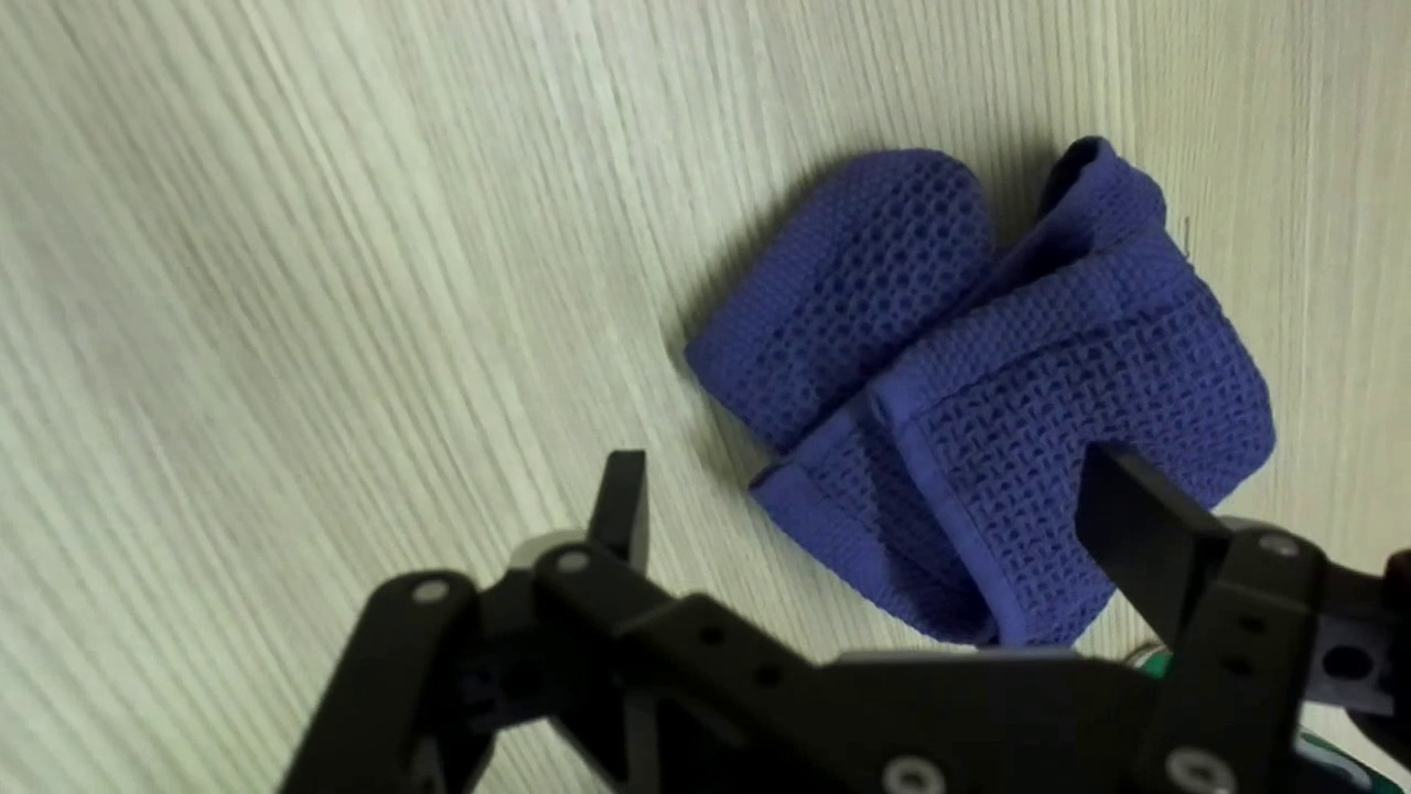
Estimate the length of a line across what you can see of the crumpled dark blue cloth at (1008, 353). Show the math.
True size ≈ 15.5 cm
Edge pixels: (802, 547), (1165, 207)
Size in pixels = √((1165 − 802)² + (547 − 207)²) = 497 px
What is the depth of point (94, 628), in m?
0.175
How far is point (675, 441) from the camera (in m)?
0.228
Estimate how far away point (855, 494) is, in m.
0.222
